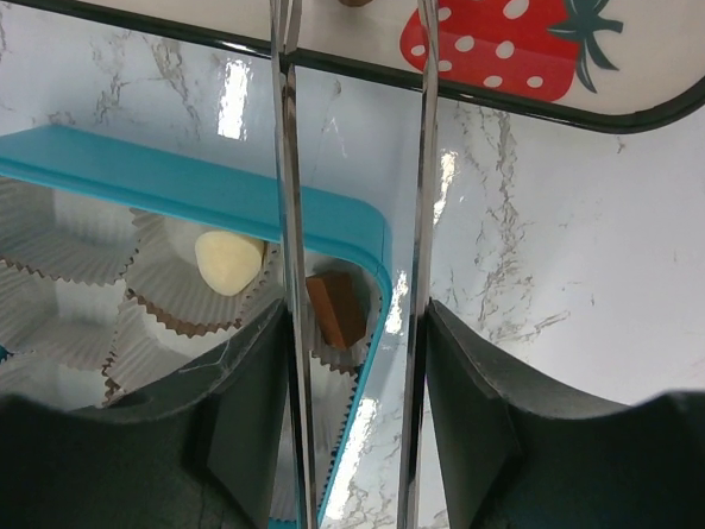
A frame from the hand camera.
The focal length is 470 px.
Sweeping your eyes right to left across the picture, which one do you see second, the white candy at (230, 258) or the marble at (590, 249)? the white candy
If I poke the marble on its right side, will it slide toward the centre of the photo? yes
